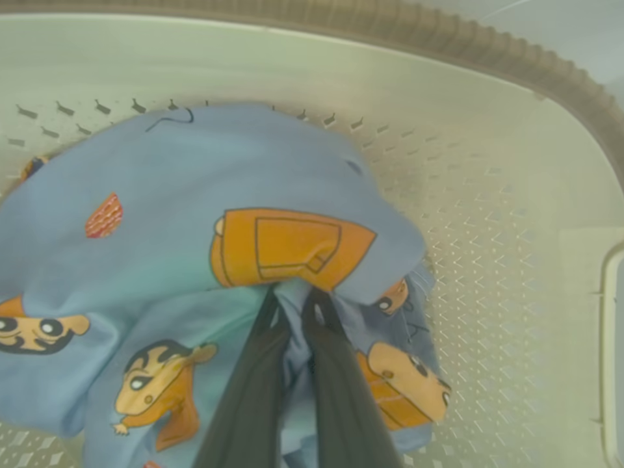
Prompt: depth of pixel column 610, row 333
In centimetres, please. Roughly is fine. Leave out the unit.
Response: 14

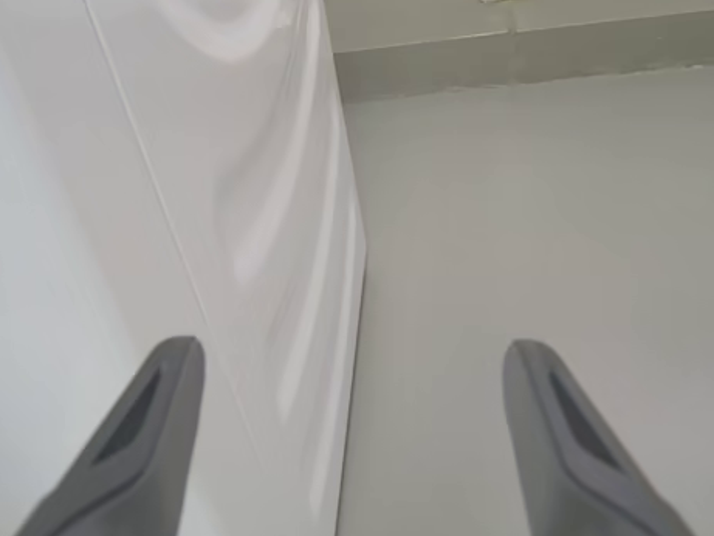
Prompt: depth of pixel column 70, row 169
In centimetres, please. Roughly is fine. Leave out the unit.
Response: 20

